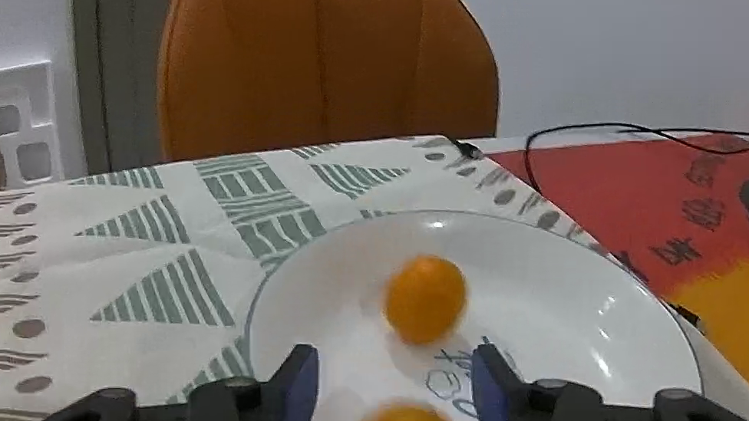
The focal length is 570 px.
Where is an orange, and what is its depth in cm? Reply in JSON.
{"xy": [426, 297], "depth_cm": 26.1}
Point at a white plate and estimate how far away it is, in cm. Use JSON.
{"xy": [562, 310], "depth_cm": 30.1}
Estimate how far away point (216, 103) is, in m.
0.60
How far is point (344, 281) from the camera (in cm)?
29.0
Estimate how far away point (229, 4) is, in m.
0.61
